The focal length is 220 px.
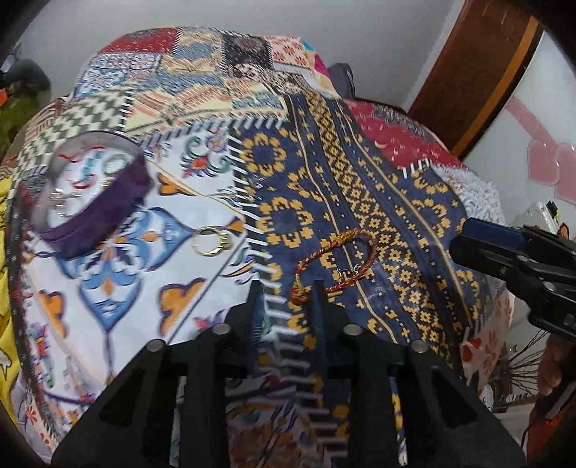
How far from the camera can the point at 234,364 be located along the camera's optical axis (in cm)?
6.5

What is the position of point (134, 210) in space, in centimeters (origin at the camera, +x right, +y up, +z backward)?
(-10.9, 1.6, -13.0)

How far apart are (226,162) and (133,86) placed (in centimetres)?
17.8

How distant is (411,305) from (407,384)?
3.76 inches

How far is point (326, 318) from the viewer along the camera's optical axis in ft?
0.287

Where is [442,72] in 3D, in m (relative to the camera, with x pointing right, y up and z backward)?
(1.321, 1.370, -1.153)

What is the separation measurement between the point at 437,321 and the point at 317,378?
0.325 ft

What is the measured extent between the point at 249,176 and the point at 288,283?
95mm

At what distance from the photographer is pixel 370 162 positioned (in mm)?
210

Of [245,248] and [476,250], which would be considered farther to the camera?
[245,248]

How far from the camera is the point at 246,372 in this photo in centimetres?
6.6

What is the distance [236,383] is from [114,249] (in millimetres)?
109

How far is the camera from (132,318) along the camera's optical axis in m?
0.094

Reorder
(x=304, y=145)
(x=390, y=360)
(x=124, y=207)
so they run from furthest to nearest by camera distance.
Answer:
(x=304, y=145)
(x=124, y=207)
(x=390, y=360)

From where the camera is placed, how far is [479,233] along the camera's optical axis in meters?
0.112

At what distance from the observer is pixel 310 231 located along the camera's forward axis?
16.0 cm

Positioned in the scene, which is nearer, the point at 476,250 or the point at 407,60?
the point at 476,250

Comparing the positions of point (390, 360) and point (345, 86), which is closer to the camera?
point (390, 360)

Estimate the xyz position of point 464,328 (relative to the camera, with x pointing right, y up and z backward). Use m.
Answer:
(0.131, -0.070, -0.114)

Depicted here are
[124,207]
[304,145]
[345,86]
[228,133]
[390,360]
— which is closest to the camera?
[390,360]

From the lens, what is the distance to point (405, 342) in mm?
117

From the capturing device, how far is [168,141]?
0.548ft

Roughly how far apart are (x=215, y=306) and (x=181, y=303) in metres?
0.020
